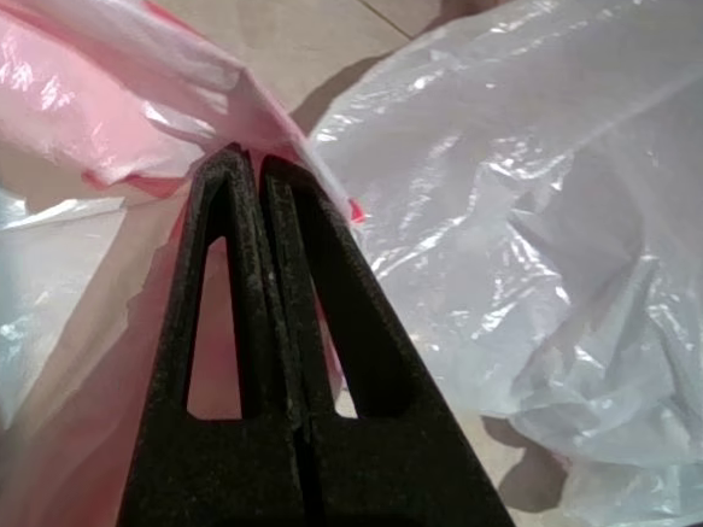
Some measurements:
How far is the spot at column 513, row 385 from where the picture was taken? 494 mm.
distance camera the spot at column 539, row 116 463 mm.
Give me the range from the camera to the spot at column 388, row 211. 435 mm.
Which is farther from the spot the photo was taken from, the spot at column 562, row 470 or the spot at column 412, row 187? The spot at column 562, row 470.
